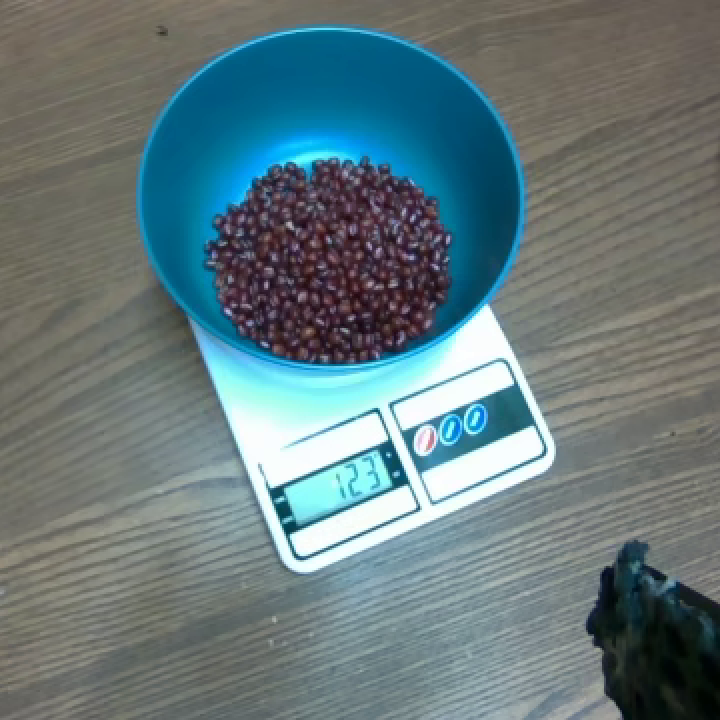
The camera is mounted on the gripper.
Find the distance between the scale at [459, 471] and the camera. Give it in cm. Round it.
Around 33 cm.
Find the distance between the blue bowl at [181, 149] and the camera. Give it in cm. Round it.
Around 30 cm.
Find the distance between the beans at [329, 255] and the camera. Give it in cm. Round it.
Around 32 cm.
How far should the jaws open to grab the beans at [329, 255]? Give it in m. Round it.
Around 0.12 m.
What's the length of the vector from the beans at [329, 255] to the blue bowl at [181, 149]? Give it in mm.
Around 87 mm.
